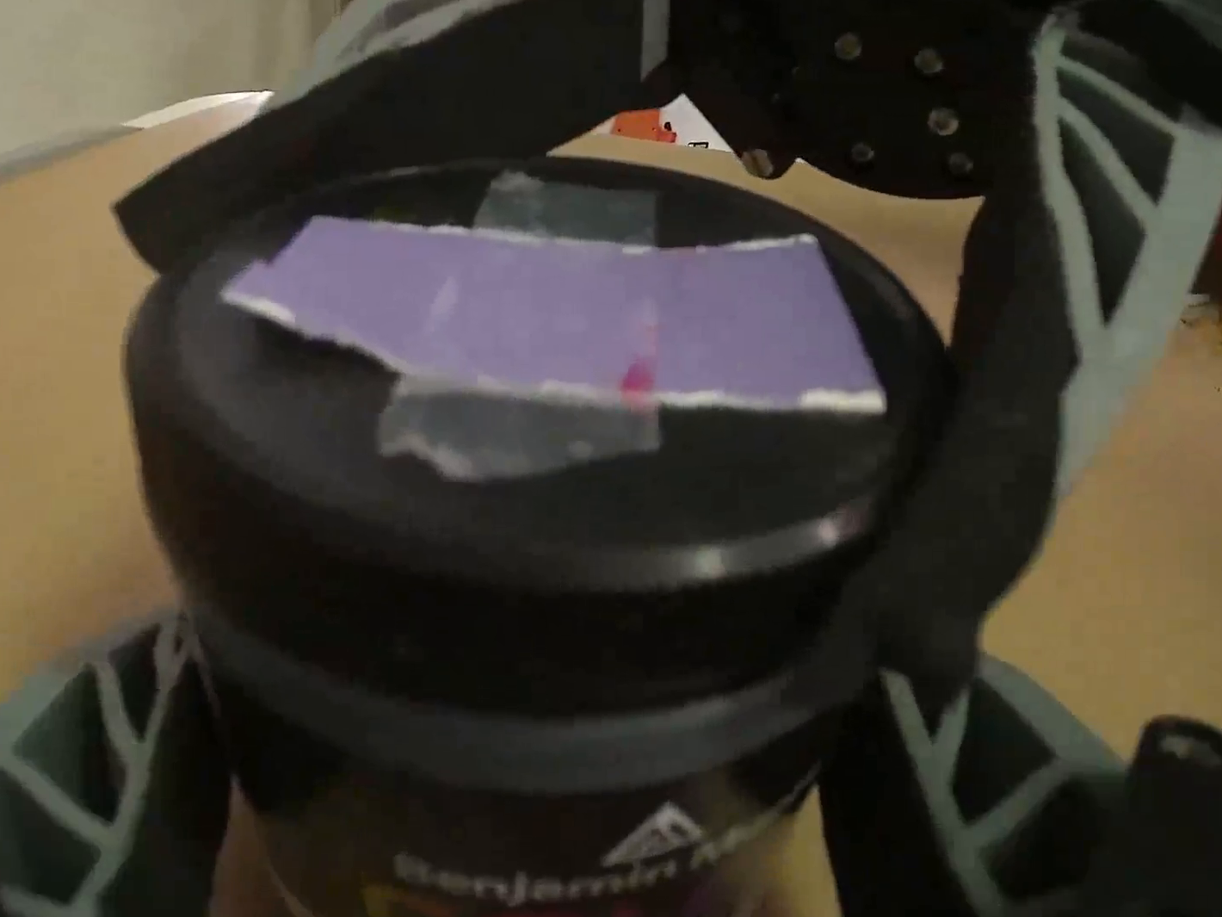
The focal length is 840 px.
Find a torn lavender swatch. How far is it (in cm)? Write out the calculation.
Pixel: (496, 311)
Endpoints: (223, 299), (855, 325)
Span in pixels = √((855 − 223)² + (325 − 299)²) = 633 px
True span ≈ 5.8 cm
Distance from the camera = focal length × true span / span in pixels = 840 × 5.8 / 633 = 7.7 cm
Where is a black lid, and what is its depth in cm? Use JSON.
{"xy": [619, 584], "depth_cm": 5.4}
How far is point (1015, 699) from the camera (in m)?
0.079
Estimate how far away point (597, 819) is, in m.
0.065
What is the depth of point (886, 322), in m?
0.078
